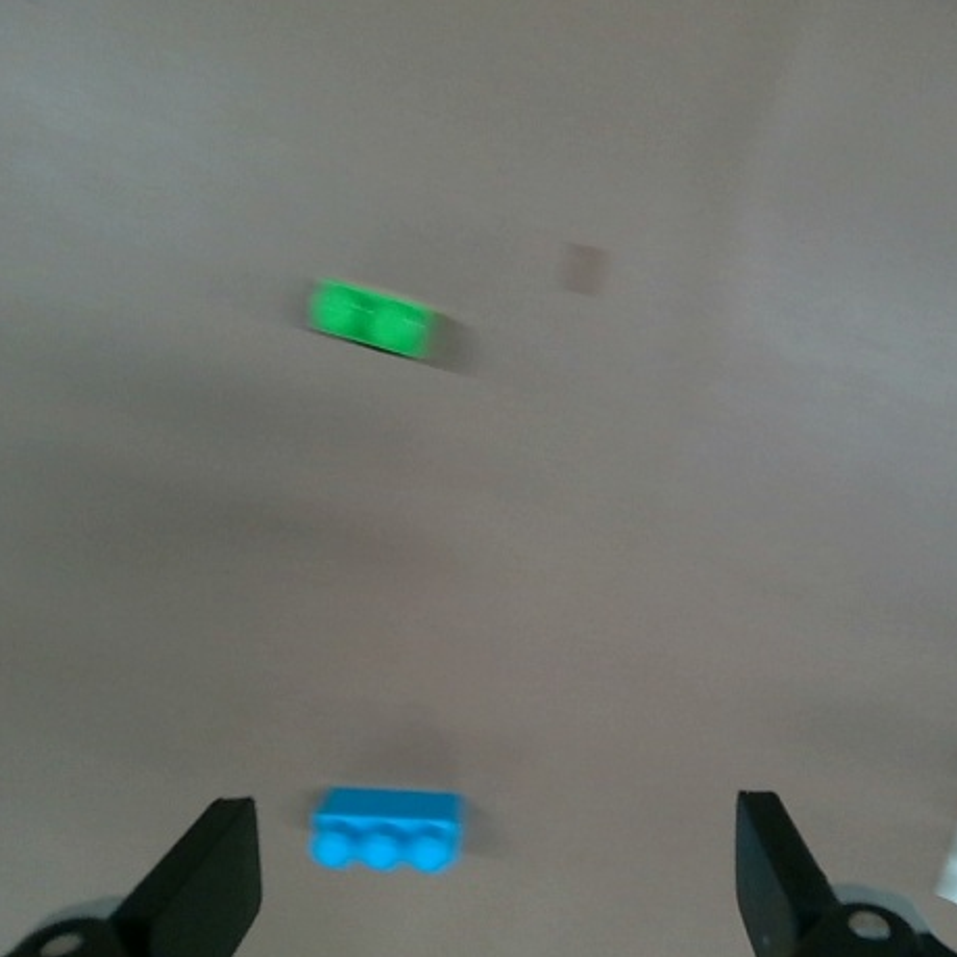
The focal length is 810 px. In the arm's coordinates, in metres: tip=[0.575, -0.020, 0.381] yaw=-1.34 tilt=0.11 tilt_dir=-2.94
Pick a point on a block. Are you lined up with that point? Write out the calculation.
Block: at (382, 828)
Going straight down, the gripper lands at: (538, 482)
Offset right in the image ~ -0.112 m
Offset up in the image ~ -0.231 m
Image right, in the arm's axes = (cos(yaw), sin(yaw)) = (cos(-1.34), sin(-1.34)) = (0.229, -0.973)
Image up, in the arm's axes = (-sin(yaw), cos(yaw)) = (0.973, 0.229)
Move = offset right * image right + offset up * image up = -0.112 * (0.229, -0.973) + (-0.231) * (0.973, 0.229) = (-0.250, 0.056) m
Target = tip + move = (0.575, -0.020) + (-0.250, 0.056) = (0.325, 0.036) m
Distance to move = sqrt((-0.250)**2 + 0.056**2) = 0.256 m
Lined up (within 0.02 m)? 0.256 >= 0.02, so no
